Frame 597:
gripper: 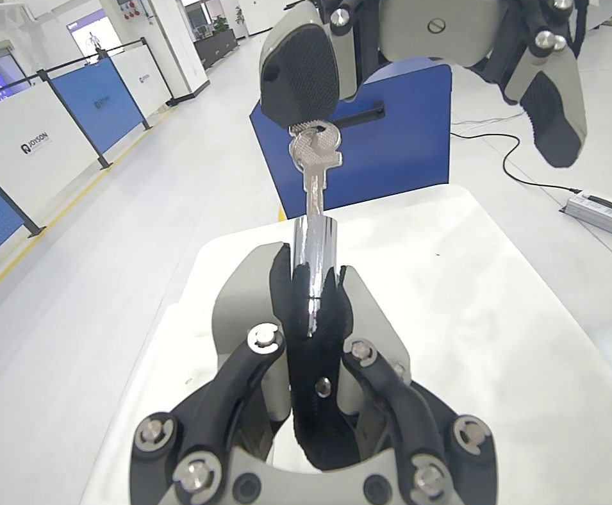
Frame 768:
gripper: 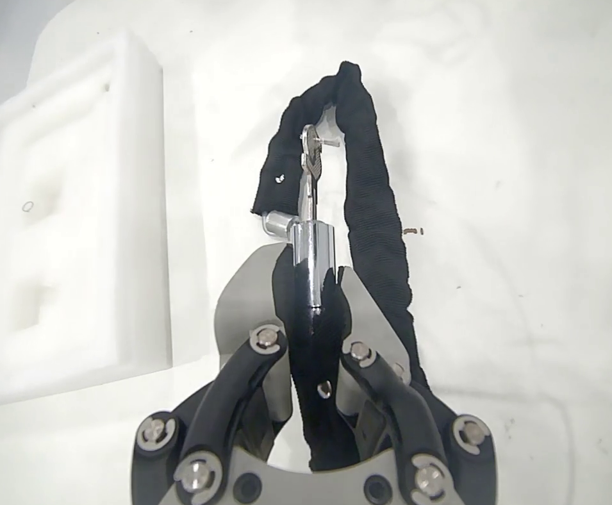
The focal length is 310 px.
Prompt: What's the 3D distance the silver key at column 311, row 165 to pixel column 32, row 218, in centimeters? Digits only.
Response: 26.3

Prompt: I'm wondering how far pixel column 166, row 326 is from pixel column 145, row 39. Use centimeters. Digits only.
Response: 32.9

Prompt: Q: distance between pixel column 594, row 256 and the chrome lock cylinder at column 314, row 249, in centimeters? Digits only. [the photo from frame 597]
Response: 148.1

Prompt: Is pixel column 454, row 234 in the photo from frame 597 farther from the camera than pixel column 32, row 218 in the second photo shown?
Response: yep

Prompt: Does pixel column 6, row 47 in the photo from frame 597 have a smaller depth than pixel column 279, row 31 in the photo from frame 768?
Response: nope

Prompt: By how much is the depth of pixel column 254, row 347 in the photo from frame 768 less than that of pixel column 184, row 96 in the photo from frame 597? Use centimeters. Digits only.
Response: 581.4

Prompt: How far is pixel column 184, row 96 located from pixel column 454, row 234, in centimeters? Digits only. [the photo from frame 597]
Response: 660.7

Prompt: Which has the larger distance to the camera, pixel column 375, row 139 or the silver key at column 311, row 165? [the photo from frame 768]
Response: pixel column 375, row 139

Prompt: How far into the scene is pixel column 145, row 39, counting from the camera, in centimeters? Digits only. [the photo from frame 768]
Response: 34.8

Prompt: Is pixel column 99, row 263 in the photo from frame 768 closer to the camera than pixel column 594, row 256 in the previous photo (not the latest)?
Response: yep

